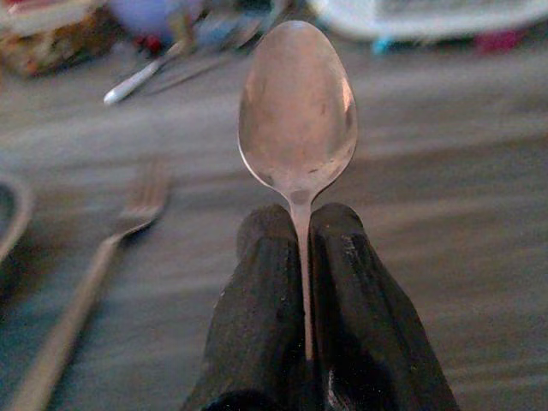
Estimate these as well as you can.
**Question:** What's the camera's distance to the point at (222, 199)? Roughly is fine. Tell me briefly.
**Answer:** Close to 0.19 meters.

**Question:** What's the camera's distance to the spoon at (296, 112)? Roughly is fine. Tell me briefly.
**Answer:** Close to 0.12 meters.

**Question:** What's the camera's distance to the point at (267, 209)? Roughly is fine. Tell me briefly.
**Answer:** Close to 0.10 meters.

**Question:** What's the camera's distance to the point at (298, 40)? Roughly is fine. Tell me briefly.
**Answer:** Close to 0.12 meters.

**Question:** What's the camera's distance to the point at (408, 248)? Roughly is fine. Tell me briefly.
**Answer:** Close to 0.15 meters.

